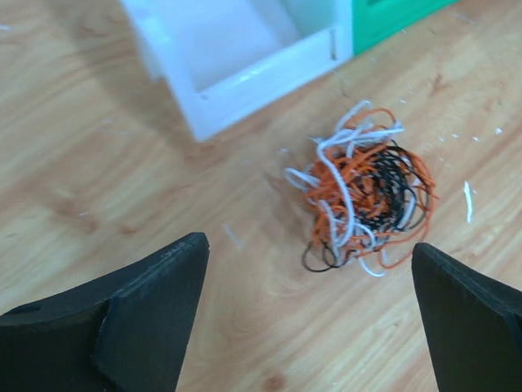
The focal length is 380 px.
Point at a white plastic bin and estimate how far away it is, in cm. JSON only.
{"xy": [237, 40], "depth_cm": 26.2}
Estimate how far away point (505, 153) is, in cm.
33.1
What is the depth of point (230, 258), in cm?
25.3
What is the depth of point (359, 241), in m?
0.235
